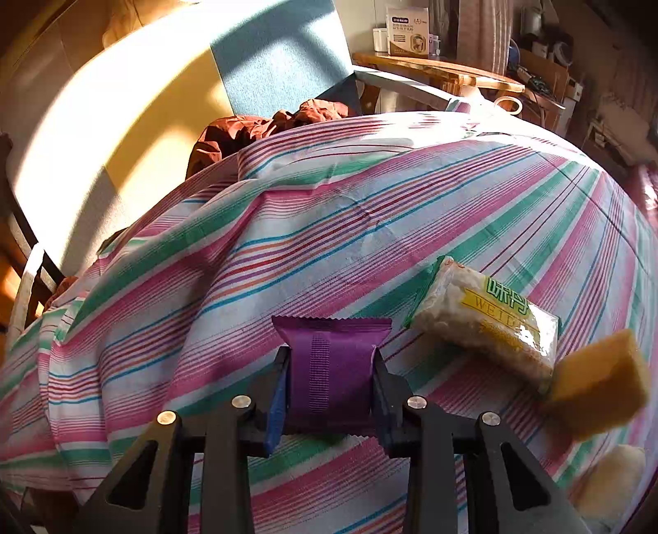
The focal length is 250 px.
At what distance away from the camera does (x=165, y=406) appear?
112 mm

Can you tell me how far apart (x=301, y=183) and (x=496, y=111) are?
49.8cm

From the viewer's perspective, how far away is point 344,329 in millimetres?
110

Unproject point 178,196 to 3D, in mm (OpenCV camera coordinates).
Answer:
(-159, -97, 225)

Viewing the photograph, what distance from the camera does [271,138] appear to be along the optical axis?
0.194 metres

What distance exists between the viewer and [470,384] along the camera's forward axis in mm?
118

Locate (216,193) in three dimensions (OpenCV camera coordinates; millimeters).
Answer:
(-102, -87, 206)

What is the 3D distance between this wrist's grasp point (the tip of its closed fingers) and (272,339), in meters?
0.034

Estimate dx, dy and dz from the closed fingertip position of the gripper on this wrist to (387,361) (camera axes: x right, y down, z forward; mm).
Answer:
(33, 6, 1)

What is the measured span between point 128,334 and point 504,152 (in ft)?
1.489

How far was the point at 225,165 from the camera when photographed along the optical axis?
8.23 inches

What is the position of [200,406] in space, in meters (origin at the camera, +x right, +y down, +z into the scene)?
(-0.072, 0.067, 0.118)

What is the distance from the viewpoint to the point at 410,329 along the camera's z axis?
139 mm

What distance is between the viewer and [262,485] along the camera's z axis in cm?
9.9

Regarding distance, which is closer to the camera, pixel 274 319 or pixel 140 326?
pixel 274 319

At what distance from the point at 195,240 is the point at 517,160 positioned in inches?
14.66

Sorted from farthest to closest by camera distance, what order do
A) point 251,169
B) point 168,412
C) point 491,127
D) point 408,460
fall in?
point 491,127 → point 251,169 → point 408,460 → point 168,412

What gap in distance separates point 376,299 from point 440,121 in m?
0.313

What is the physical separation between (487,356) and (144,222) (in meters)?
0.346

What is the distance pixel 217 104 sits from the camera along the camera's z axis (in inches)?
18.44

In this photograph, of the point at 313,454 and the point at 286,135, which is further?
the point at 286,135

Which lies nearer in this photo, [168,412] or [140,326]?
[168,412]

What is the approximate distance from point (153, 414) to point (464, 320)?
0.631ft

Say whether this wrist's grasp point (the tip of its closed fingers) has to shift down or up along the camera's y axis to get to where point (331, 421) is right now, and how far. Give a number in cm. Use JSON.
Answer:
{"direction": "down", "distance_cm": 2.0}

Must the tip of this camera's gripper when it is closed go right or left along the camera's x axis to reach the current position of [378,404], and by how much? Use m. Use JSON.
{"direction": "right", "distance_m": 0.019}

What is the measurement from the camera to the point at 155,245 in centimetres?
15.0

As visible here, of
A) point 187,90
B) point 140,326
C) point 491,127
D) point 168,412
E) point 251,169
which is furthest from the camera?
point 187,90
